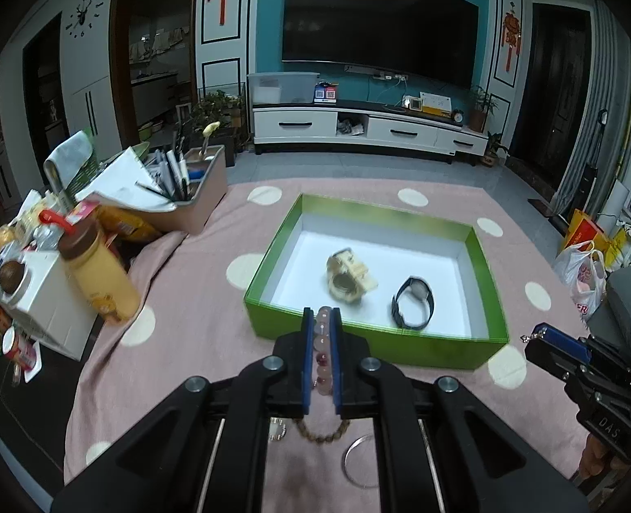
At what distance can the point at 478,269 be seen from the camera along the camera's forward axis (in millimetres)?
294

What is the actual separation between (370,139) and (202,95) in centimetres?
142.7

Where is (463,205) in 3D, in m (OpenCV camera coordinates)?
(0.357, -0.121, 0.521)

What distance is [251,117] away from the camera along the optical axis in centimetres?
160.2

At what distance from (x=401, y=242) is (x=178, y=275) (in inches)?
13.68

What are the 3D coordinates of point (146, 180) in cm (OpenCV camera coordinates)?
(-30.0, -13.2, 35.8)

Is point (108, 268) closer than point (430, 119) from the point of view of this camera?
Yes

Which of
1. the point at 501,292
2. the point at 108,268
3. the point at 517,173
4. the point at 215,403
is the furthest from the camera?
the point at 517,173

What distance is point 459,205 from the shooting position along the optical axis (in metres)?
0.520

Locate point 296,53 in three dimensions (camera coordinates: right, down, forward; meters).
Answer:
(-0.148, -1.521, 1.430)

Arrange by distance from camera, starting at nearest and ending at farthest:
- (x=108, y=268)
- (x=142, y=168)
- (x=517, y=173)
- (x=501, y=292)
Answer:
(x=108, y=268) < (x=501, y=292) < (x=142, y=168) < (x=517, y=173)

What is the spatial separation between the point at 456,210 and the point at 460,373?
0.388 m

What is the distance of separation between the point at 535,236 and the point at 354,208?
5.558 ft

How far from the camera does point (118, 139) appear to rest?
170.8cm

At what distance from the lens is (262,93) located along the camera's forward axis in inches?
57.03

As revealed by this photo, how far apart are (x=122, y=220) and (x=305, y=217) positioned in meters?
0.290

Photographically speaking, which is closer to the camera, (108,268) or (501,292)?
(108,268)

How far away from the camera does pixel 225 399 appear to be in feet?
0.226

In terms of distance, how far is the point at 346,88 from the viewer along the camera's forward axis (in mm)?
1715

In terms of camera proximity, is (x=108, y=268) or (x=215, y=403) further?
(x=108, y=268)

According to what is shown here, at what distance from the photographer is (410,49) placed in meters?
1.398

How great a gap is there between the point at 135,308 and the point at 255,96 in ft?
5.497

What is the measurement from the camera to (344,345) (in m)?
0.091
